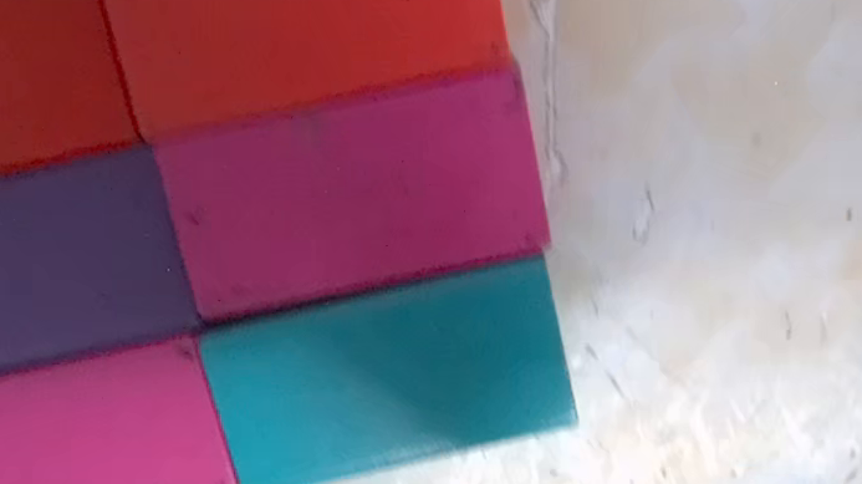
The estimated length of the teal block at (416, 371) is 0.060 m.
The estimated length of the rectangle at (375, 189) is 0.060 m.
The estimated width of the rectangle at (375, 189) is 0.029 m.
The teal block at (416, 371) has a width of 0.029 m.
